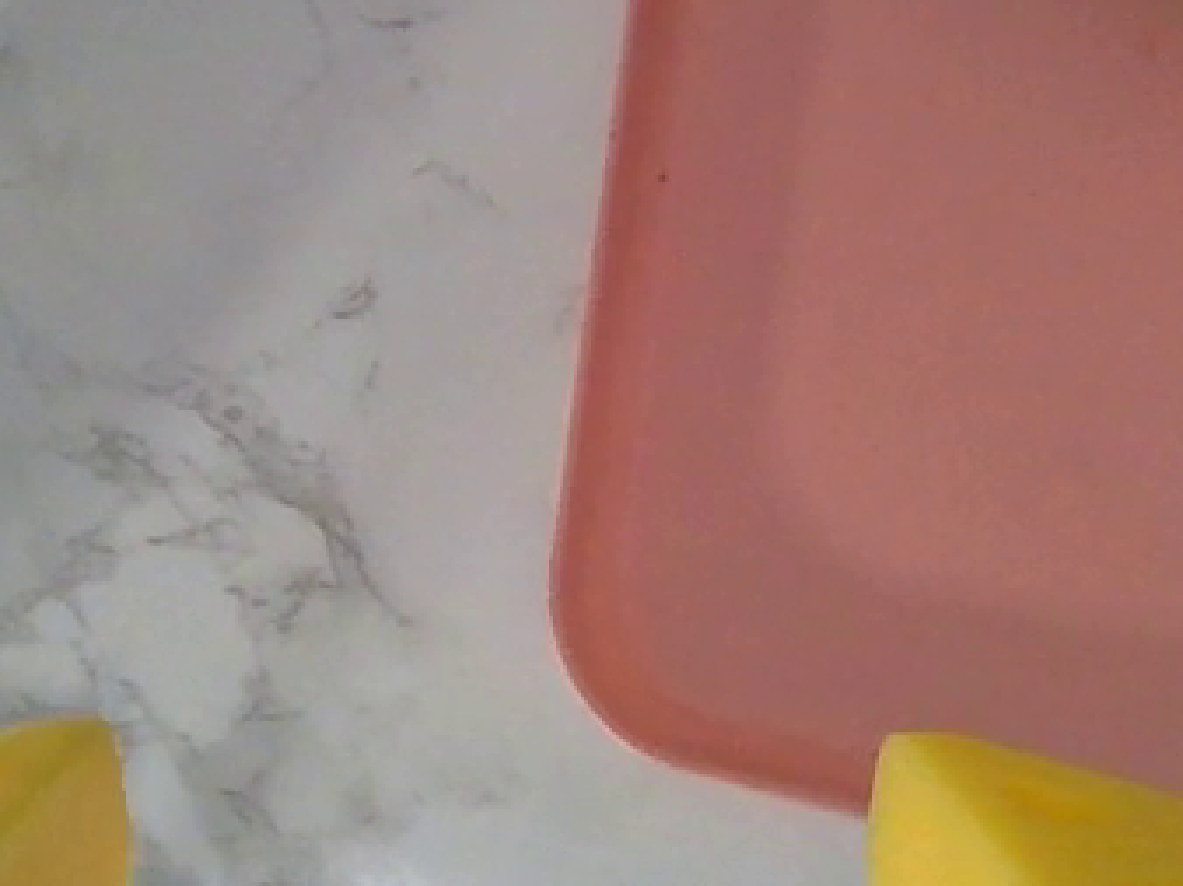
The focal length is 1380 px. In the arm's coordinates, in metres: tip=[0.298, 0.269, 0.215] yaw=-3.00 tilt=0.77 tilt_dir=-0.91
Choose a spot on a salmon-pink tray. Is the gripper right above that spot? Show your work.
Salmon-pink tray: at (967, 435)
Spot straight below the gripper: (942, 650)
Error right in the image ≈ 0.008 m
Error up in the image ≈ 0.041 m
Image right, in the arm's axes = (cos(yaw), sin(yaw)) = (cos(-3.00), sin(-3.00)) = (-0.990, -0.141)
Image up, in the arm's axes = (-sin(yaw), cos(yaw)) = (0.141, -0.990)
Move = error right × image right + error up × image up = 0.008 × (-0.990, -0.141) + 0.041 × (0.141, -0.990) = (-0.002, -0.042) m
New position = tip + move = (0.298, 0.269) + (-0.002, -0.042) = (0.296, 0.227) m
Length of the move = √((-0.002)² + (-0.042)²) = 0.042 m
Lined up (within 0.02 m)? 0.042 ≥ 0.02, so no
